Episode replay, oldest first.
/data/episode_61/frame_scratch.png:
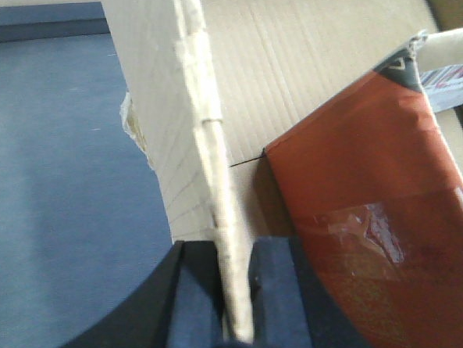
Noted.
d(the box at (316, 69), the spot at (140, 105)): 18.7 centimeters.
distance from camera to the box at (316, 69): 31.2 centimeters.
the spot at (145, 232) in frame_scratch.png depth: 58.2 centimeters.
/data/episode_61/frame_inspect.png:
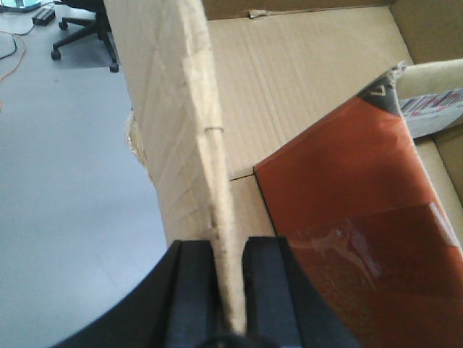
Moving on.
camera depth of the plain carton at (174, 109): 12.0 centimeters.
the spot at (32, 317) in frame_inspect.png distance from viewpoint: 101.1 centimeters.
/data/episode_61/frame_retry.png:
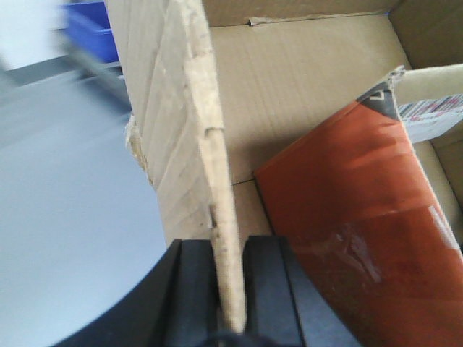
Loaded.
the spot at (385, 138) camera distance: 18.9 centimeters.
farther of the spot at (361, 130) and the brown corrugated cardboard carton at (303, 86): The brown corrugated cardboard carton at (303, 86).
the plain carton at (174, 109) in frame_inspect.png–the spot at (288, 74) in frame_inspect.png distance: 23.8 centimeters.
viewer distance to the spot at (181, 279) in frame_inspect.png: 9.1 centimeters.
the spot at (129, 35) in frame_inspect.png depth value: 17.5 centimeters.
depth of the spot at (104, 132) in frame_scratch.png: 66.3 centimeters.
